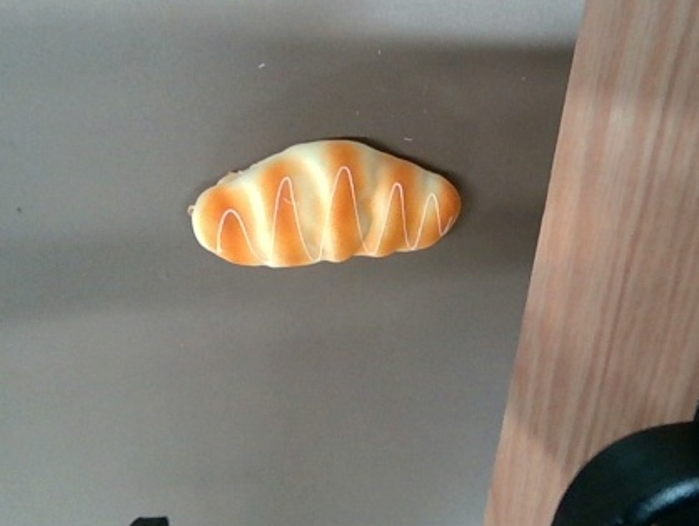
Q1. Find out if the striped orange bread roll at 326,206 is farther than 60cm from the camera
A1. no

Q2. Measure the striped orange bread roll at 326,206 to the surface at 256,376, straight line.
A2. 12.9cm

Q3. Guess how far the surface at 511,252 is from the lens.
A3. 38.2cm

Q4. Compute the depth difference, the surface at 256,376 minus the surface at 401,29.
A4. 6.7cm

